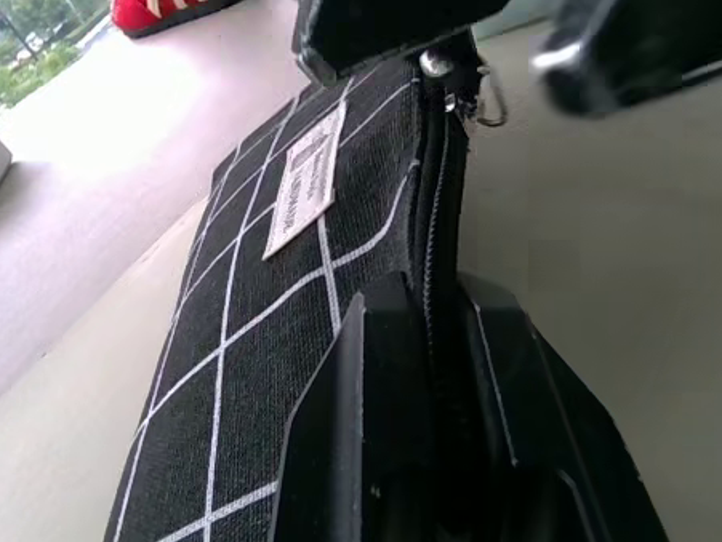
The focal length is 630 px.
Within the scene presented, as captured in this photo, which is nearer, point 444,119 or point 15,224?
point 444,119

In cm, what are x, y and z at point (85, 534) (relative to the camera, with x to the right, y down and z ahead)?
(-6.4, 6.1, 14.5)

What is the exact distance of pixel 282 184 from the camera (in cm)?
17.6

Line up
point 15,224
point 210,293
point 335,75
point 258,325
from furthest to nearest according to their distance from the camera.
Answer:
point 15,224
point 210,293
point 258,325
point 335,75

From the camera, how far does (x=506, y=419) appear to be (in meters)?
0.064

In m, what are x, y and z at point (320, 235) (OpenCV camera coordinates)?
(-0.009, -0.008, 0.138)

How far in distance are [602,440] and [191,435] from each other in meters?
0.092

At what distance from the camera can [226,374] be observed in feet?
0.443

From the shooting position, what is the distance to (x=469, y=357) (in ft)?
0.241

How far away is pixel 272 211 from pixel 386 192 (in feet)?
0.165

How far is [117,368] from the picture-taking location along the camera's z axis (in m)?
0.191

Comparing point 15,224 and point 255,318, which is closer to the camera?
point 255,318

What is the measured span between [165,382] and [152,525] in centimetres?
4.5

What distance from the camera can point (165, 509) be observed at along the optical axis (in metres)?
0.121

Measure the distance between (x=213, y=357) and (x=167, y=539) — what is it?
0.135 ft

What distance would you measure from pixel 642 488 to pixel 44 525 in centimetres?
14.7

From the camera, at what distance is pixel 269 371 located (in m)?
0.124

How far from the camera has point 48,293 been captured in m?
0.246

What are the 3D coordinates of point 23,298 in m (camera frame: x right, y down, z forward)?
(-0.136, 0.011, 0.252)

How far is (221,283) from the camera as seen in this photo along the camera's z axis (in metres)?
0.166

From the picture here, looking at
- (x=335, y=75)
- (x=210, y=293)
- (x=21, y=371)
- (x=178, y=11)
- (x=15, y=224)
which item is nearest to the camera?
(x=335, y=75)

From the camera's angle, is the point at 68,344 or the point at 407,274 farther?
the point at 68,344
